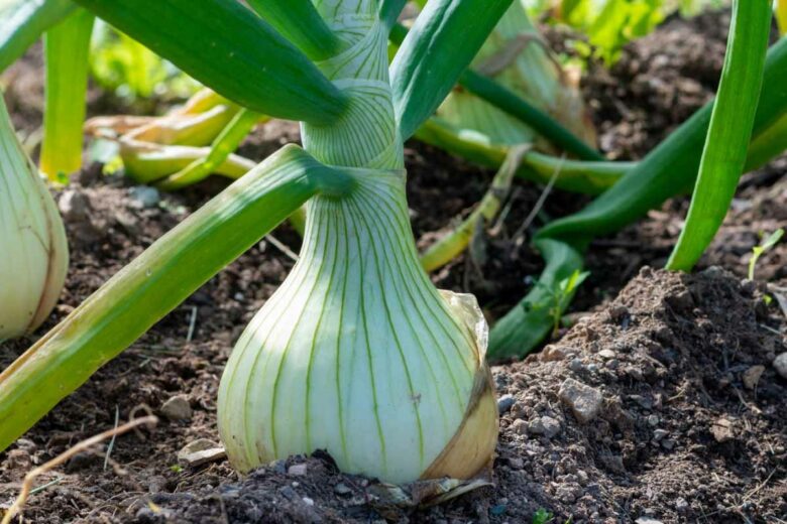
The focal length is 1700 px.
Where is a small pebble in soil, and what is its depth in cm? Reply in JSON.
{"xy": [205, 456], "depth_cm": 62.2}
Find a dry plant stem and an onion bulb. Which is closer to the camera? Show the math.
Dry plant stem: pixel (477, 215), depth ≈ 79.3 cm
Onion bulb: pixel (363, 354), depth ≈ 57.0 cm
Compare the depths: 57.0 < 79.3
Answer: onion bulb
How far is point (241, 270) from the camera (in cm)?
80.0
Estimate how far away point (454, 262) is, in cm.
81.0
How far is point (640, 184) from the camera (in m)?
0.765
